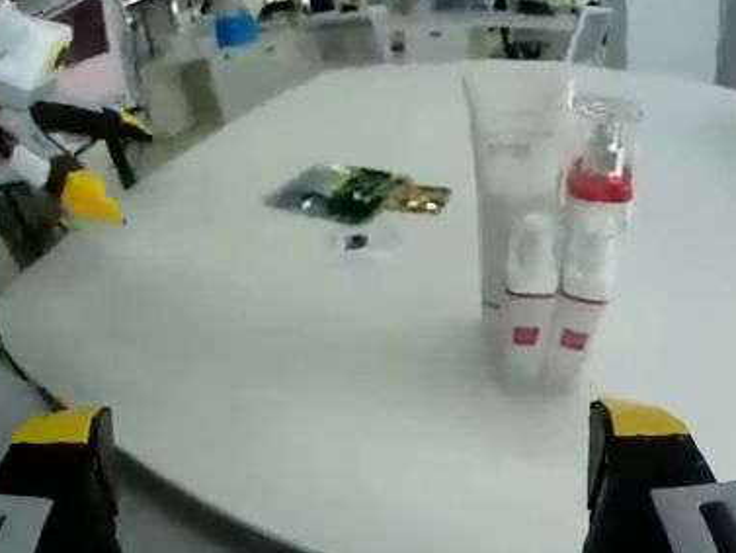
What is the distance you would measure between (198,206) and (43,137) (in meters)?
0.308

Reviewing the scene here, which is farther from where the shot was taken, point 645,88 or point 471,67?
point 471,67

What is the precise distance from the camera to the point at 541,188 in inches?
8.19

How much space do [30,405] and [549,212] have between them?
42.7cm

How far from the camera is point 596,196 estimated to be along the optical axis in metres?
0.191

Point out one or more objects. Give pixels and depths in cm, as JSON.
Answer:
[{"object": "red-collared pump bottle", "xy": [590, 258], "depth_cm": 18.2}, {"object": "tall white tube", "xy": [516, 200], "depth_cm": 21.5}, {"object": "small white bottle", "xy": [528, 297], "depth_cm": 20.2}]

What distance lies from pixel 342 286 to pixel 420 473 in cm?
18.5

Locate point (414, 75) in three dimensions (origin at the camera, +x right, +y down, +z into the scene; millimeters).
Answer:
(126, -517, 977)

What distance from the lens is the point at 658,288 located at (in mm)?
291

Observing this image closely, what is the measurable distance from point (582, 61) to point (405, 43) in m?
1.092

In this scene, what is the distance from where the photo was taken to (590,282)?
0.185 m

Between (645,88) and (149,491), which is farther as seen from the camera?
(645,88)

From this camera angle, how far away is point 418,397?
0.856ft

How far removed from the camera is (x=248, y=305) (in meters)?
0.356

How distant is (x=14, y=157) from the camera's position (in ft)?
0.685

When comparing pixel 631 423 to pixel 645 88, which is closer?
pixel 631 423

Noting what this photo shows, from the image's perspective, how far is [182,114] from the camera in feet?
10.775

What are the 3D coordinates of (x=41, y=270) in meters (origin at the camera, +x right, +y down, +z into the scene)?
(-0.465, 0.006, 0.459)
